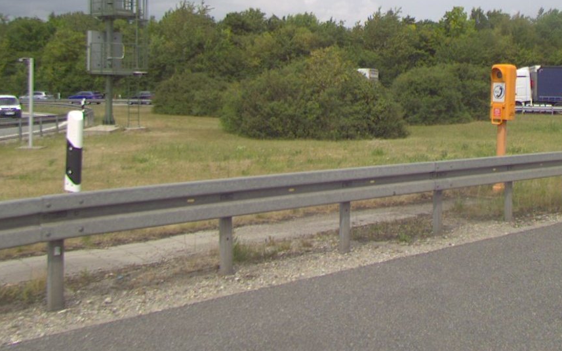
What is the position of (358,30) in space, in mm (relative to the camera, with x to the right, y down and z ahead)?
(8453, -15200, 69379)

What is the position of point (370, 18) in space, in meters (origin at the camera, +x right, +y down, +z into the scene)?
(9.36, -15.86, 66.45)

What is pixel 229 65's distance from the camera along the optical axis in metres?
72.4

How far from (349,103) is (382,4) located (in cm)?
4544

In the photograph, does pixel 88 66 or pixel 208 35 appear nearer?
pixel 88 66

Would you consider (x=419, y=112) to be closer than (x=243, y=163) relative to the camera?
No

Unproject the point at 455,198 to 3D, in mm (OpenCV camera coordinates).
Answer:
(2491, 320, 9205)

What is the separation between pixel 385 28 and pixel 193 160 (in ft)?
181

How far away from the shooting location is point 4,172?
13.9m

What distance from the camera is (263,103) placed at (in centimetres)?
2405

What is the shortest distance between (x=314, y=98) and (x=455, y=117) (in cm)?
1554

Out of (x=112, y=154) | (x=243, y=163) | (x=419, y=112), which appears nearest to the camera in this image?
(x=243, y=163)

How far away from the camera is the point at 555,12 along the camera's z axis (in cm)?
7504

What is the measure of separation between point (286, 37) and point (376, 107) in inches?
1876

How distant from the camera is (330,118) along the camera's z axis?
24.2 m

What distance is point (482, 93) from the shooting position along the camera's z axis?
134ft

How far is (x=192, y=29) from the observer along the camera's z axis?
7716 cm

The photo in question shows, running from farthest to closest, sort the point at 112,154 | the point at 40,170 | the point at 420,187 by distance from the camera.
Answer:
1. the point at 112,154
2. the point at 40,170
3. the point at 420,187

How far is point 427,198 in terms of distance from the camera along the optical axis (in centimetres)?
942

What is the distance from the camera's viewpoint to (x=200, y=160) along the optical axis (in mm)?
15278

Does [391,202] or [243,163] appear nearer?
[391,202]

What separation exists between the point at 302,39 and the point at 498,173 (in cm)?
6411

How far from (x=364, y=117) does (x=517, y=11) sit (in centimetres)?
4830
